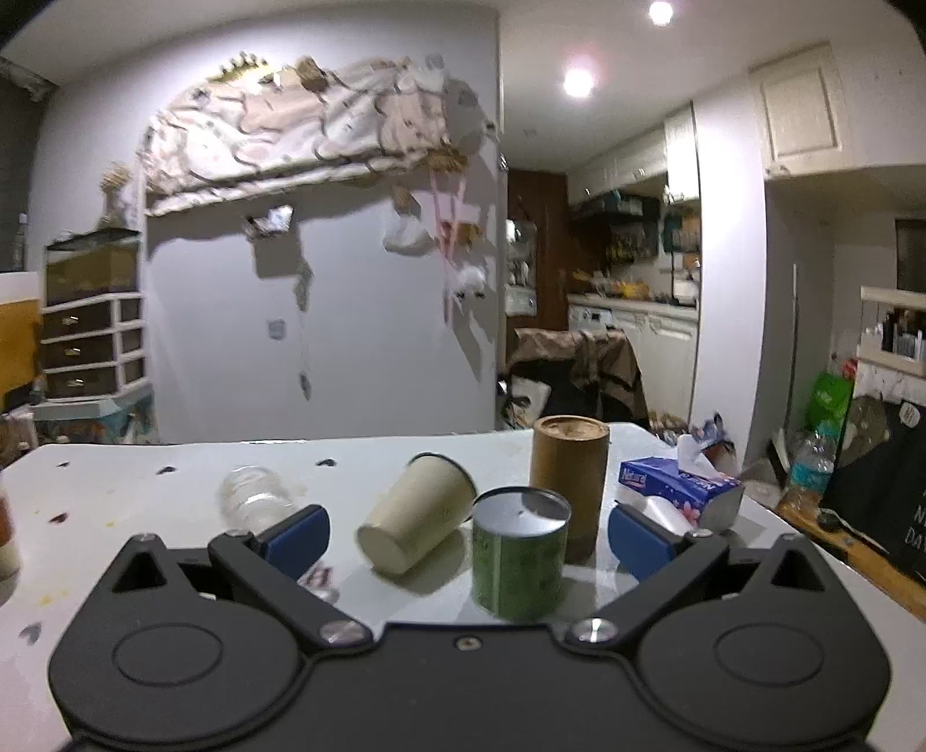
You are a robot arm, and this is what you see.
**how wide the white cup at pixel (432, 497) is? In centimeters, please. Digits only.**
6.4

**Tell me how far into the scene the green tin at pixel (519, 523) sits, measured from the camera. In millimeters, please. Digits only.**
286

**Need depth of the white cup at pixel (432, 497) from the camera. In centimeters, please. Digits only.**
36.4

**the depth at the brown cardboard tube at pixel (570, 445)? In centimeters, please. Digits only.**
34.0

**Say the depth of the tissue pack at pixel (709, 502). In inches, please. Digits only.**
13.6

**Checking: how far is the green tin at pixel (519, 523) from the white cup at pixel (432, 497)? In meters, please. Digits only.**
0.102

